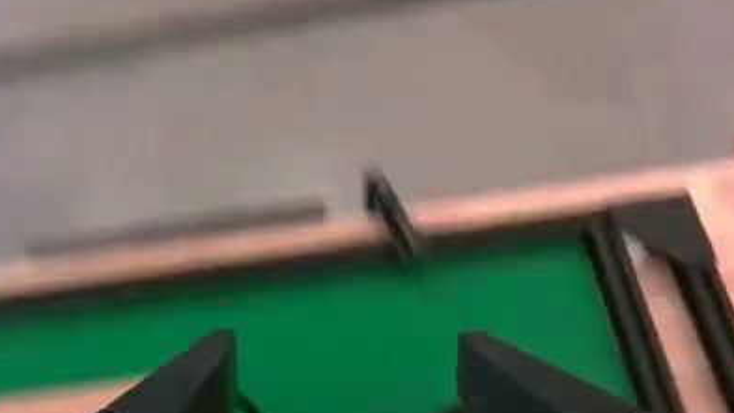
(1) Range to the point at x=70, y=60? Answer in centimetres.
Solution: I'd say 164 centimetres.
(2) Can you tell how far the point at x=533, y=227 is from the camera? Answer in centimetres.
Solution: I'd say 47 centimetres.
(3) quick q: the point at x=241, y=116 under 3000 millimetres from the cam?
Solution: yep
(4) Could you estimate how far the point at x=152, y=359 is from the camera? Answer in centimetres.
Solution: It's 44 centimetres away.
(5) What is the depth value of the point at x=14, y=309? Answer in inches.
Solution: I'd estimate 18 inches.
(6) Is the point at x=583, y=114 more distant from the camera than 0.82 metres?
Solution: yep
